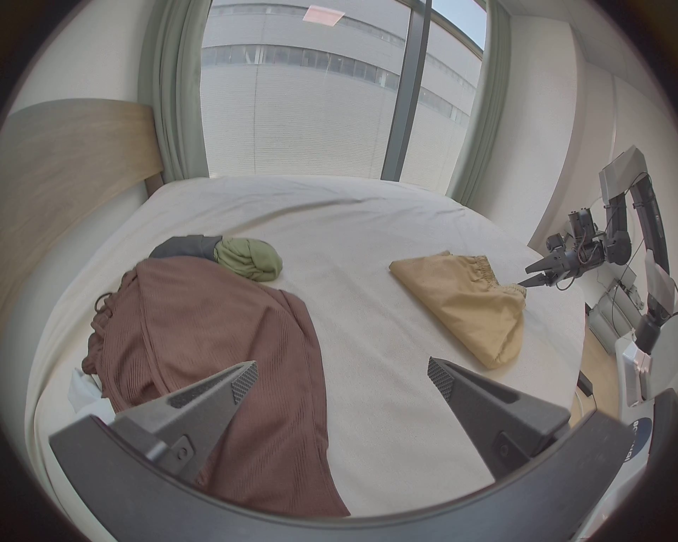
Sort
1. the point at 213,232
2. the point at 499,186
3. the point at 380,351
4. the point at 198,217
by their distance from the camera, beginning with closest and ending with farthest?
1. the point at 380,351
2. the point at 213,232
3. the point at 198,217
4. the point at 499,186

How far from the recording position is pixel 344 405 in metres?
0.170

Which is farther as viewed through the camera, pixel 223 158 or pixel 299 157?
pixel 299 157

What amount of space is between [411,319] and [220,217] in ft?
1.779

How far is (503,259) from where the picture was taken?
0.516m

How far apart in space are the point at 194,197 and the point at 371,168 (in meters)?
1.276

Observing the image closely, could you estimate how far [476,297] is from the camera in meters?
0.262

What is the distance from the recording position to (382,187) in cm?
103.2

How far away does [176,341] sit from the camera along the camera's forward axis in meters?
0.132

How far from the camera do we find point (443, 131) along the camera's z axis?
4.060ft

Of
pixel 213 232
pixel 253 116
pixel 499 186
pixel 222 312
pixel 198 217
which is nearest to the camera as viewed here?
pixel 222 312

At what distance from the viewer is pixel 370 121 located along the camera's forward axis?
1114 millimetres

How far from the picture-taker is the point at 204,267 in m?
0.233

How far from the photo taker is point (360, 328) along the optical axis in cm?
25.5

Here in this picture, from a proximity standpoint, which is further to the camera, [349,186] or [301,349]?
[349,186]

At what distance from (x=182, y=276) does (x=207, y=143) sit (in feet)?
3.740

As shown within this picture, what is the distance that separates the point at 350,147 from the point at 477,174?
132.3 centimetres

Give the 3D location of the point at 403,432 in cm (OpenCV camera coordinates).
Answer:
(6.8, 17.1, 14.8)

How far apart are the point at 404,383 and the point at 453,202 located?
4.576 ft

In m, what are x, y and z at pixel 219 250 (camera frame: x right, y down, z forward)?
(-0.203, -0.037, 0.272)

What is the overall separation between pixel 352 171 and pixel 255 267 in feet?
4.296

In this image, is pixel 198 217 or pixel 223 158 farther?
pixel 223 158

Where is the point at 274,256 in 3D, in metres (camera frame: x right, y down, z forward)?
(-0.113, -0.026, 0.307)
